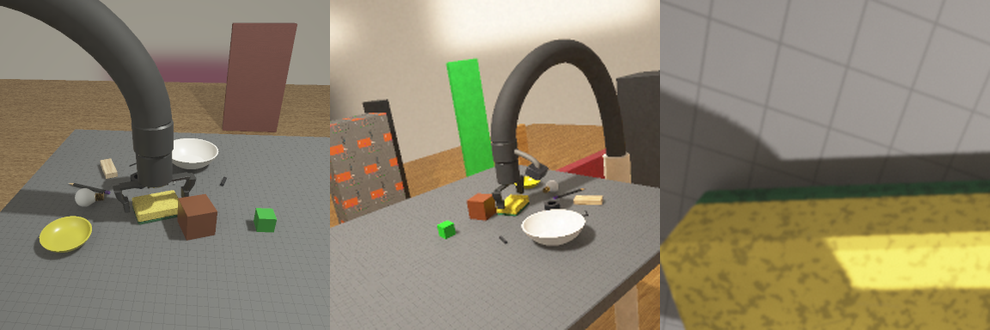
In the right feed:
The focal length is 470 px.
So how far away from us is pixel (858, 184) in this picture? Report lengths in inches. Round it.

5 inches

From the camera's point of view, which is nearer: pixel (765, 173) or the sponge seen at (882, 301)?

the sponge seen at (882, 301)

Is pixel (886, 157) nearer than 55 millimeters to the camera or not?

nope

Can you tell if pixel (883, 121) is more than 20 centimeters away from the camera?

nope

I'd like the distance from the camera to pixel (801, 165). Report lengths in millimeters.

117 millimeters

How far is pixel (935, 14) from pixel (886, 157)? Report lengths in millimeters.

34 millimeters

